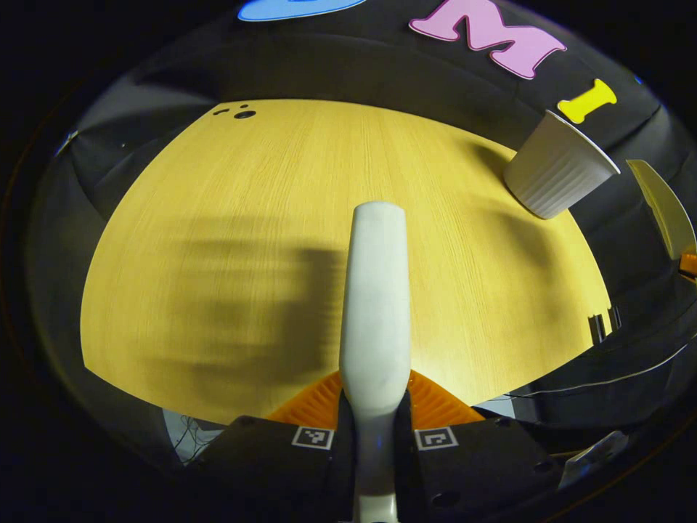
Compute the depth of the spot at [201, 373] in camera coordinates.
18.3 cm
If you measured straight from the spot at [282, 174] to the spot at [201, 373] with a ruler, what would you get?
32.6 cm
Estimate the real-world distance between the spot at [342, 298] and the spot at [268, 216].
15.6 cm
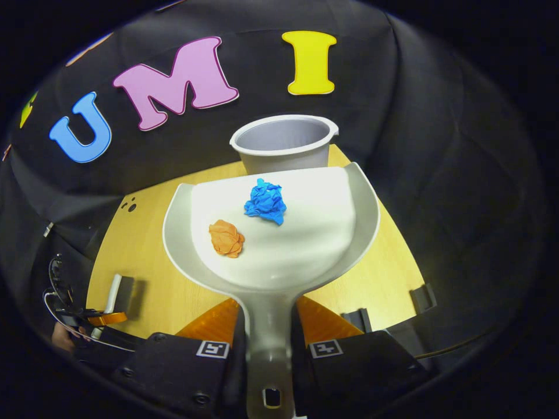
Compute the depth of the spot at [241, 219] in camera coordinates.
19.1 cm
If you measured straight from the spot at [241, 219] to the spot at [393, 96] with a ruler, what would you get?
76.7 cm
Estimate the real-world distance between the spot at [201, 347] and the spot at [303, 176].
19.0 cm
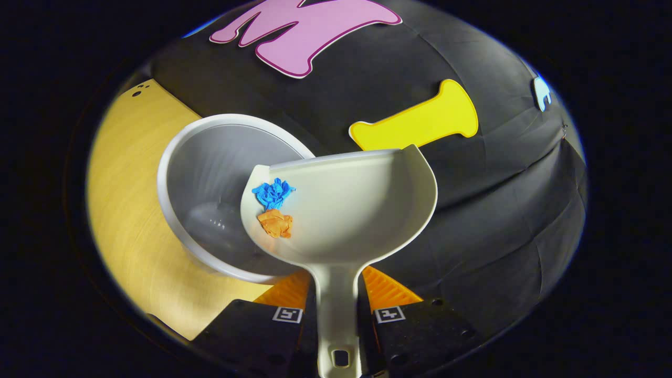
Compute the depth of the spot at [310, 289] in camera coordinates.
9.9 cm
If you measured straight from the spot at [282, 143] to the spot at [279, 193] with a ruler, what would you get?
9.1 cm
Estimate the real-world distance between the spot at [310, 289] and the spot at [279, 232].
8.8 cm
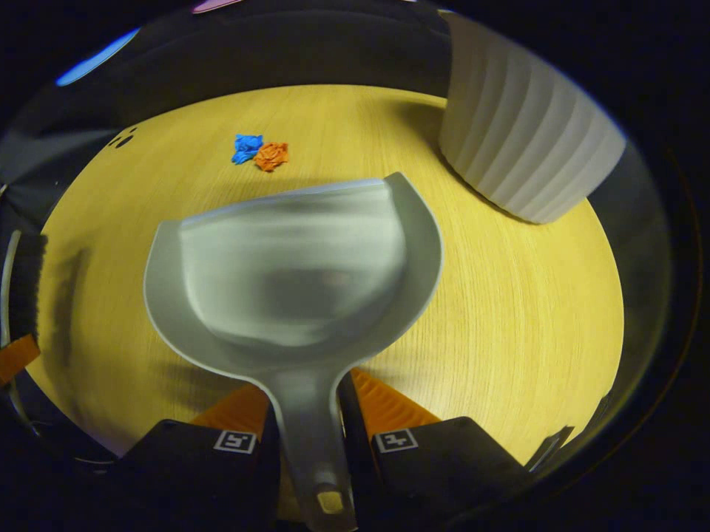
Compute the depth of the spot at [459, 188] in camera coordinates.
22.0 cm
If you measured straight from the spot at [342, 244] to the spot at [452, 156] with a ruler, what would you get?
16.8 cm
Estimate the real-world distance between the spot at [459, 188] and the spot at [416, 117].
17.4 cm
